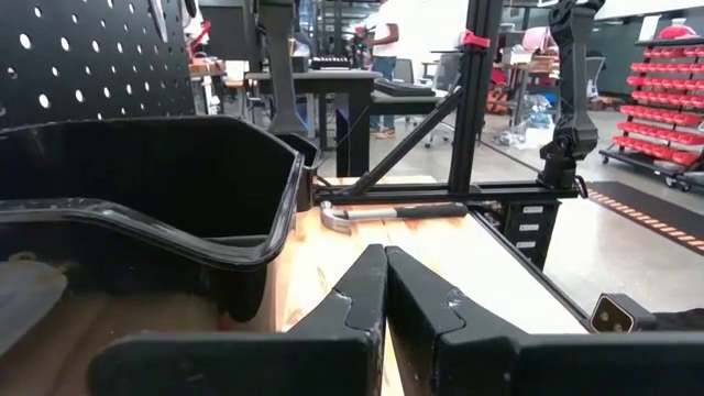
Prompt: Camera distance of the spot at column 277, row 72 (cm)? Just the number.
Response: 68.3

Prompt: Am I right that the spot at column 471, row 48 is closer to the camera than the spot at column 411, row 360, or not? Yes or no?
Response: No

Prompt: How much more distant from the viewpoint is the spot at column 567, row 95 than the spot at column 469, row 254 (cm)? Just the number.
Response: 19.3

